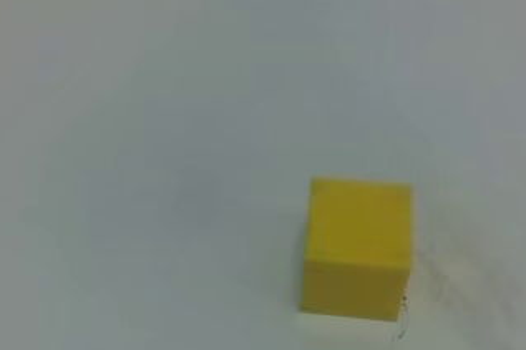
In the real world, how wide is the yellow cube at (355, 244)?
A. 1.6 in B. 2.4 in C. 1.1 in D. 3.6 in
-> A.
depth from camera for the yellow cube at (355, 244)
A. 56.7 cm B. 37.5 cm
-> B.
